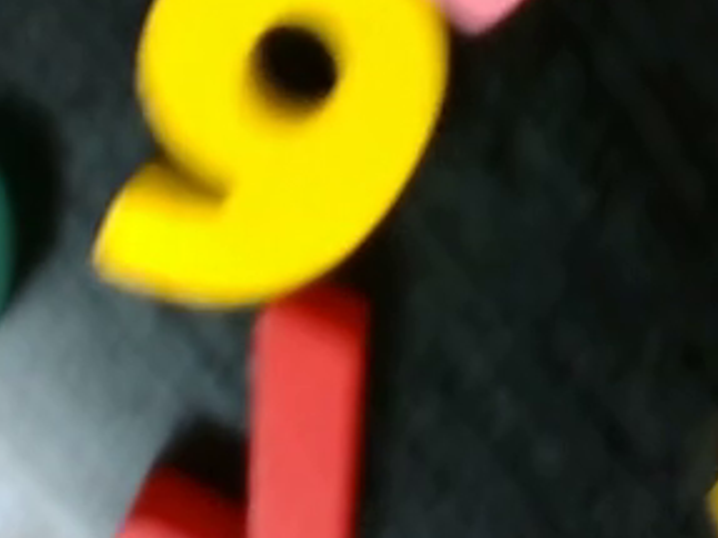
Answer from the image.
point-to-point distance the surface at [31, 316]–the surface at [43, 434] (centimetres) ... 1.4
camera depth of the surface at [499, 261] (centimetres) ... 15.6
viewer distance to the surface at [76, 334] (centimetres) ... 16.1
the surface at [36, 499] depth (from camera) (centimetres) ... 16.7
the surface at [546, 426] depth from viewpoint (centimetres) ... 16.2
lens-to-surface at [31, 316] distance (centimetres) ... 16.1
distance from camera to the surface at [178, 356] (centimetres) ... 16.1
